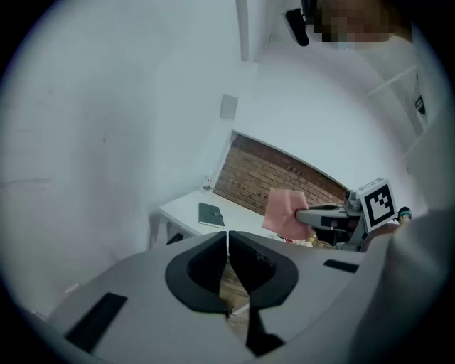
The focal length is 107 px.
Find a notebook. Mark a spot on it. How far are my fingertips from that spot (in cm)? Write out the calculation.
Where the fingertips would meet: at (235, 228), depth: about 11.0 cm
Notebook: at (211, 216), depth: about 59.1 cm
Forward = object depth - fingertip depth = 59.1 - 11.0 = 48.1 cm
Right of the fingertips: about -10.4 cm
Down from the fingertips: about 15.3 cm
Straight-line distance = sqrt(forward^2 + right^2 + down^2) = sqrt(48.1^2 + (-10.4)^2 + 15.3^2) = 51.5 cm
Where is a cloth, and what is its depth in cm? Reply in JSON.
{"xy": [284, 213], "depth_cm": 21.1}
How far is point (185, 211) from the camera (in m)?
0.551
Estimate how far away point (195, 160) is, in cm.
88.2
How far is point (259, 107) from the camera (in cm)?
92.5
